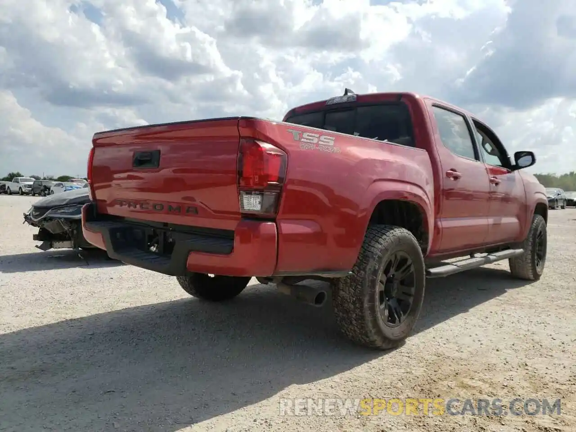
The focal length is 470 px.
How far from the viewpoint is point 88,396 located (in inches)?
107

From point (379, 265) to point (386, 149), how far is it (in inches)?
34.6

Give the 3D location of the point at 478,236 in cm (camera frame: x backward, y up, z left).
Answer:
(-488, -21, -199)

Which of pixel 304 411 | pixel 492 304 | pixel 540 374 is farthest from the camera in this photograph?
pixel 492 304

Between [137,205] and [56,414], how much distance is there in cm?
147

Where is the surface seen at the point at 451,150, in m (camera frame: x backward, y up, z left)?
(-4.45, 0.62, -1.55)

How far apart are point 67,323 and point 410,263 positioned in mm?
3015

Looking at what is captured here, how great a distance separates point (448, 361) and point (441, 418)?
85 cm

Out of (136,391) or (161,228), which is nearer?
(136,391)

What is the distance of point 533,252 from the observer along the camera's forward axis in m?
6.15

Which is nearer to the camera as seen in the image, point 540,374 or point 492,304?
point 540,374

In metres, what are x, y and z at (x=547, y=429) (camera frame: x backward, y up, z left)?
(-2.40, -1.10, -1.33)

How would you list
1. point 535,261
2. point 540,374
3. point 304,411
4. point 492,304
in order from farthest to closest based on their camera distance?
point 535,261, point 492,304, point 540,374, point 304,411

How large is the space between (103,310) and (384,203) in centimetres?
291

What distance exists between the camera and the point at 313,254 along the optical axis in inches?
115

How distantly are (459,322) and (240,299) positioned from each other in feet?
7.28

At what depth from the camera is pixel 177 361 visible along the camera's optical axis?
3.29 m

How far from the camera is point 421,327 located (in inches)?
164

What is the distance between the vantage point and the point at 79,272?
6.51m

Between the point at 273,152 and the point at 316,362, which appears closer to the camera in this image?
the point at 273,152

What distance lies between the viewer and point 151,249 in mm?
3463

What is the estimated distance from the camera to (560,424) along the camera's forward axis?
8.08ft

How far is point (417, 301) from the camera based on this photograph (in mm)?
3734
